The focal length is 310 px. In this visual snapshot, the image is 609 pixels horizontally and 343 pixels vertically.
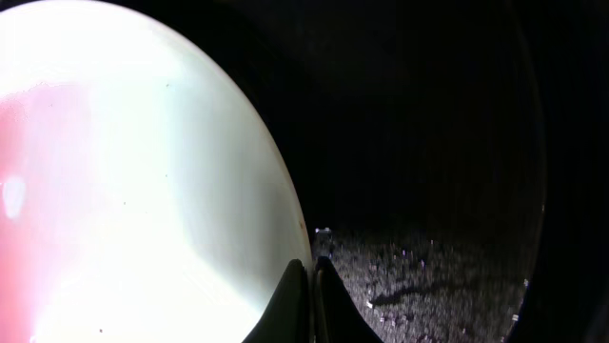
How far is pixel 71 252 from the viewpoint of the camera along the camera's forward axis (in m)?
0.12

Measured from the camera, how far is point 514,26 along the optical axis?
110 mm

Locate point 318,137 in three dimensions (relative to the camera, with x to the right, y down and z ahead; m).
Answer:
(0.006, -0.013, 0.121)

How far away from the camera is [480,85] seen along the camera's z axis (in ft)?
0.37

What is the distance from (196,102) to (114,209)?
5.4 cm

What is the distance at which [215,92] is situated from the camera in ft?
0.36

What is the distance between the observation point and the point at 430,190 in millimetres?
117

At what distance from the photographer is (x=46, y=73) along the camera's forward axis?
0.12 meters

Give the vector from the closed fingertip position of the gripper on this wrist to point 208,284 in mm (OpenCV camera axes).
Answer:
(-34, 7, 18)

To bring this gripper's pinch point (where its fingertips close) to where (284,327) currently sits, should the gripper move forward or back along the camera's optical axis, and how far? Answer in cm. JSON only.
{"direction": "back", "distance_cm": 3.6}

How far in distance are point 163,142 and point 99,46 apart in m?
0.04

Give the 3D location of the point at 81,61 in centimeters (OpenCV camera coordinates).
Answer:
(-8.3, -4.1, 11.5)

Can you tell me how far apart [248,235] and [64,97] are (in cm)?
9.1

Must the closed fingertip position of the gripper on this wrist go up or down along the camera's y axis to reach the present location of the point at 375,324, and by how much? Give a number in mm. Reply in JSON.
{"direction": "down", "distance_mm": 27}

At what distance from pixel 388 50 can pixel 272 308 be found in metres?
0.10

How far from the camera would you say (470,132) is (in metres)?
0.11

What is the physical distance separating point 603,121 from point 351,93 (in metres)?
0.09

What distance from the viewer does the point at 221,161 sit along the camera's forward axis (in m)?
0.11

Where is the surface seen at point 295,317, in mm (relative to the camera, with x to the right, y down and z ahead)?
(-1, 30, 63)

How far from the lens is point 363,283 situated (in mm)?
122

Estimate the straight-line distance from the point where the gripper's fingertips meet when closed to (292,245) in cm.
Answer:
1.3

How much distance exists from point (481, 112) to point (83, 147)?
0.15m
